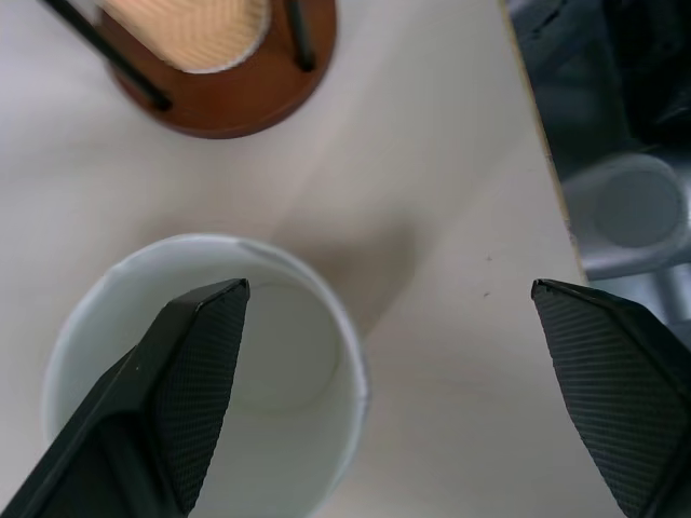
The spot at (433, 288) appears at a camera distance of 7.1 inches.
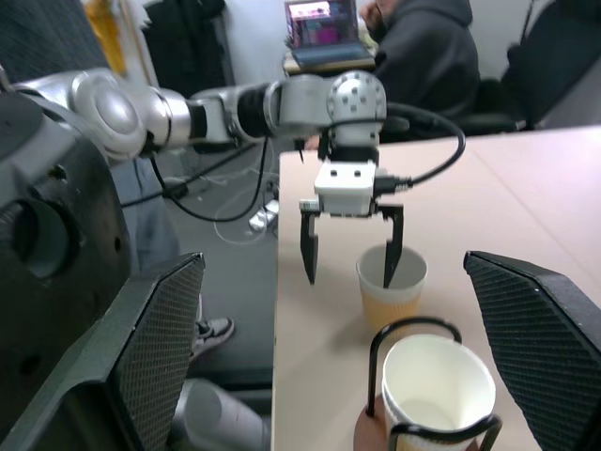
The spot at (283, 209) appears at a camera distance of 24.0 inches.
